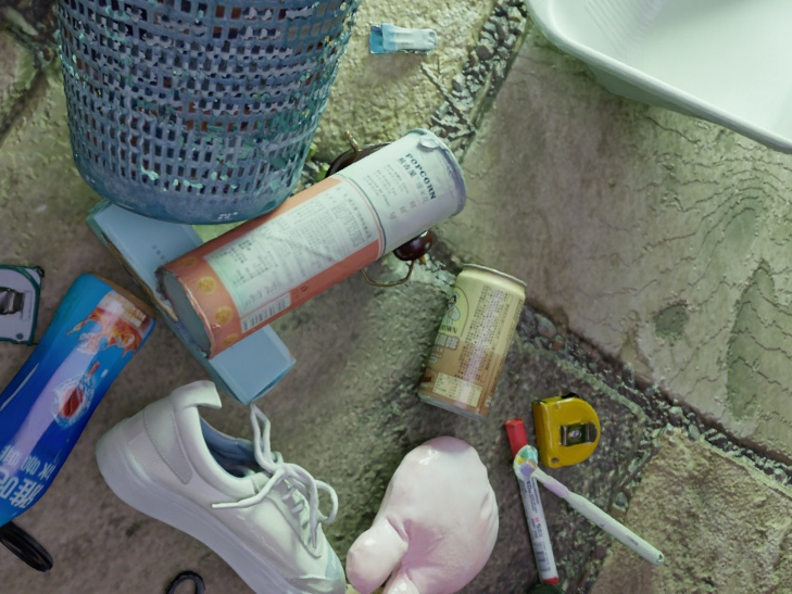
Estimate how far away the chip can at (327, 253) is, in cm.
68.2
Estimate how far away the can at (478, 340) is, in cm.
80.4
